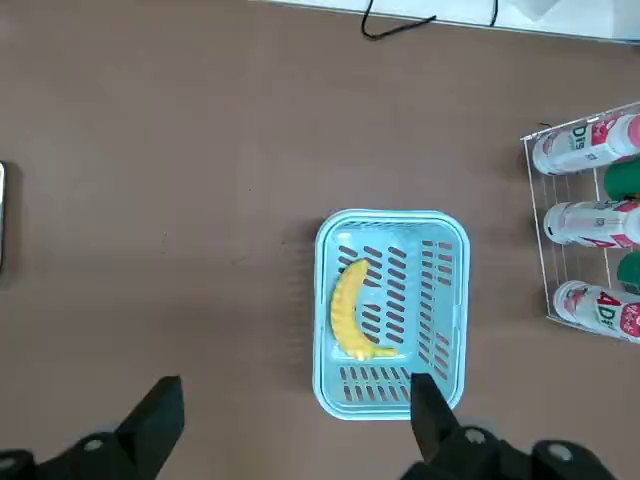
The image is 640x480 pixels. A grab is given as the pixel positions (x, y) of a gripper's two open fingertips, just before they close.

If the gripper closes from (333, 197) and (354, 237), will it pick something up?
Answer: Yes

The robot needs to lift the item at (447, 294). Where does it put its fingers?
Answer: [[308, 295], [362, 296]]

